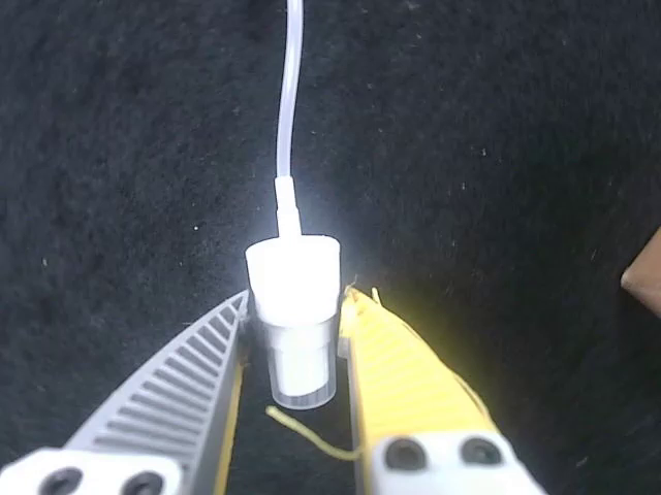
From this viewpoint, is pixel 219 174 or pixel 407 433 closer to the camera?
pixel 407 433

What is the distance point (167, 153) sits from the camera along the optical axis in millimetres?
143

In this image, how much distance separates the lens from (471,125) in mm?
148

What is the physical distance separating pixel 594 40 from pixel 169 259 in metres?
0.150

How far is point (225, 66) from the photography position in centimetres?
14.2

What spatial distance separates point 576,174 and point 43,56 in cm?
16.7

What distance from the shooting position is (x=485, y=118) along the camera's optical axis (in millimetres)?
148

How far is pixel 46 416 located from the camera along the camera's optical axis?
148mm

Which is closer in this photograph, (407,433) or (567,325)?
(407,433)

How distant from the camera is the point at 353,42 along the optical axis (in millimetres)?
144

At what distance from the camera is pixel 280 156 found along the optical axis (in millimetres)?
144

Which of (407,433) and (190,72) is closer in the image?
(407,433)

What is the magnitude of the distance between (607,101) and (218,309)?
0.137m

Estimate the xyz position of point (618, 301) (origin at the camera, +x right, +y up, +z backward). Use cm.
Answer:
(9.9, -2.0, -15.6)

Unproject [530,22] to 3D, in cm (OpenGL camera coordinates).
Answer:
(6.6, 6.8, -14.7)

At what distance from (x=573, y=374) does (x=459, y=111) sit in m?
0.094

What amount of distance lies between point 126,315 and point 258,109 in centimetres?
7.5

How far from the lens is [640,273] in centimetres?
14.9

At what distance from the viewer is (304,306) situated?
0.116 m

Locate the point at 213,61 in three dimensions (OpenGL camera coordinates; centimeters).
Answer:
(-3.1, 5.4, -14.1)

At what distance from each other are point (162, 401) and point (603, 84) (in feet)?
0.514
